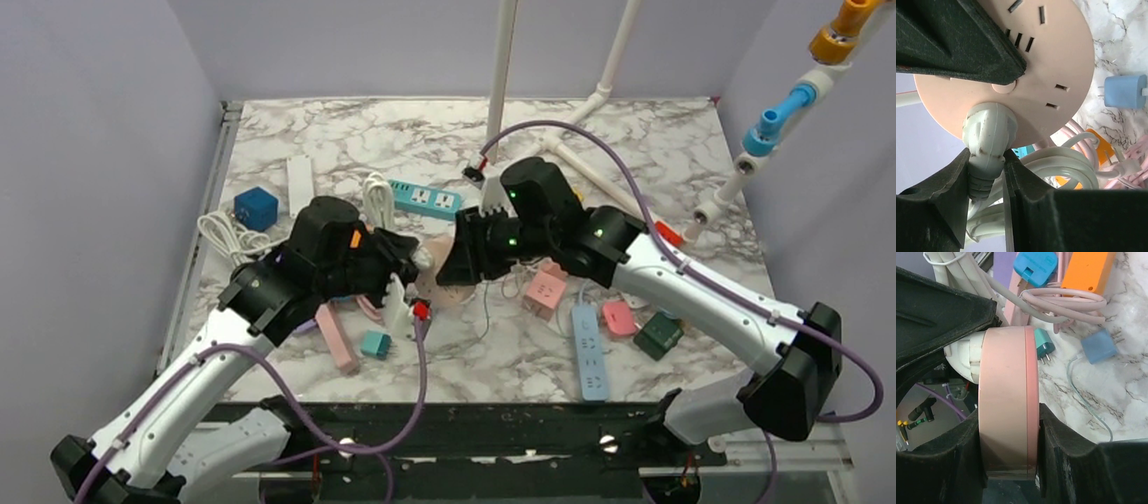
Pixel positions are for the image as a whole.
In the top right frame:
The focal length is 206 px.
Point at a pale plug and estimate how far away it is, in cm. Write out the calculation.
Position in the image: (989, 131)
Opposite edges: (968, 183), (1000, 103)
Apparent size = √((1000 - 968)² + (183 - 103)²) = 86 px
True size ≈ 4.9 cm
Depth = focal length · true size / apparent size = 206 · 4.9 / 86 = 11.7 cm
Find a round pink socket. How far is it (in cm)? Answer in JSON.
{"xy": [1049, 63], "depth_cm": 10.8}
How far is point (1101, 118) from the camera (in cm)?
32.5
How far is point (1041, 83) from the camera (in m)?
0.115
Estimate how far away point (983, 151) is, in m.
0.112
